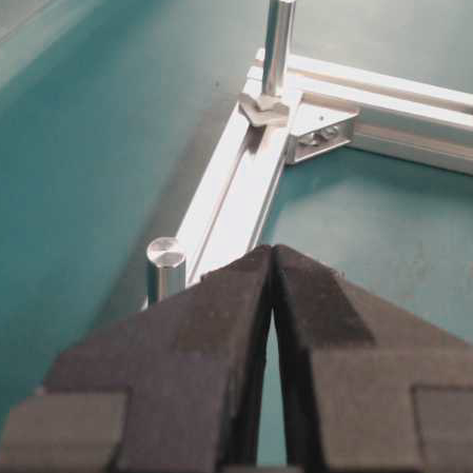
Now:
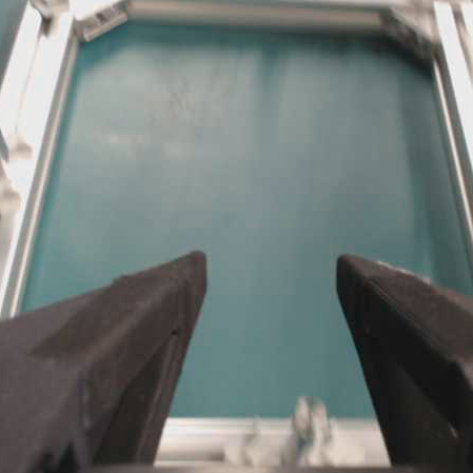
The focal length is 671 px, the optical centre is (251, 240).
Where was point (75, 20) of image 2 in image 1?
[290, 136]
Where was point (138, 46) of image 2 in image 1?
[360, 182]
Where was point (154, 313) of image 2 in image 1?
on the gripper
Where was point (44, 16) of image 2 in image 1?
[253, 126]
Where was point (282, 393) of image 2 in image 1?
out of view
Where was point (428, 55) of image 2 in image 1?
out of view
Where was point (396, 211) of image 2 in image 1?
out of view
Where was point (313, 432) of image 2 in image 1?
out of view
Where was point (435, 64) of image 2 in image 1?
out of view
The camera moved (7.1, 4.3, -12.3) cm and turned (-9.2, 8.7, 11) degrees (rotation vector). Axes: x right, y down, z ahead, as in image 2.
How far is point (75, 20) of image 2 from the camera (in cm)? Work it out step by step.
In image 1: (290, 136)
Lens distortion: small
Without the rotation = (290, 136) rotated by (9.2, -8.7, -11) degrees = (156, 26)
Shift in x = 156 - 75 = 81 px
Pixels from centre = 156 - 251 = -95 px
Depth = (focal length * move right - pixels from centre * move ahead) / shift = (671 * 7.1 - (-95) * (-12.3)) / 81 = (4764.1 - 1168.5) / 81 = 3595.6 / 81 = 44.4 cm
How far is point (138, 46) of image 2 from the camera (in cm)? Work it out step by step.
In image 1: (360, 182)
Lens distortion: small
Without the rotation = (360, 182) rotated by (9.2, -8.7, -11) degrees = (236, 62)
Shift in x = 236 - 138 = 98 px
Pixels from centre = 236 - 251 = -15 px
Depth = (focal length * move right - pixels from centre * move ahead) / shift = (671 * 7.1 - (-15) * (-12.3)) / 98 = (4764.1 - 184.5) / 98 = 4579.6 / 98 = 46.7 cm
